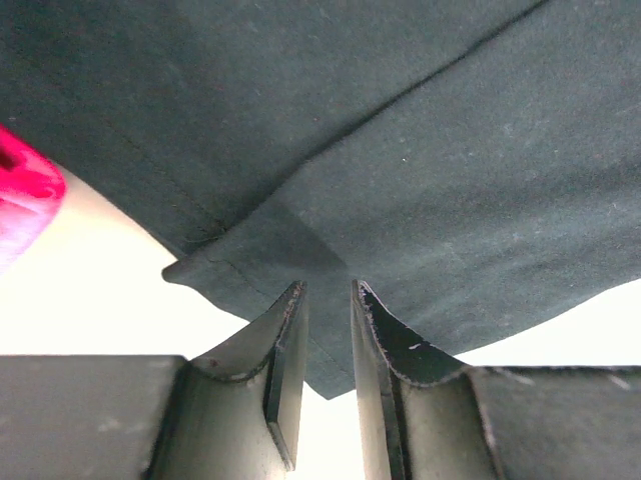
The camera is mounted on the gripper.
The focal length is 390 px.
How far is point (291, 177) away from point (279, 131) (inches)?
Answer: Roughly 0.7 inches in a straight line.
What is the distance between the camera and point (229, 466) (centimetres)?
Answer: The depth is 5.0 centimetres.
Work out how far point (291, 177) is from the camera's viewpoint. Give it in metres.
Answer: 0.140 metres or so.
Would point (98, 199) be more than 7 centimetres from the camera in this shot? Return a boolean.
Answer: true
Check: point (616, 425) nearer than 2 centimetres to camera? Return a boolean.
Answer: false
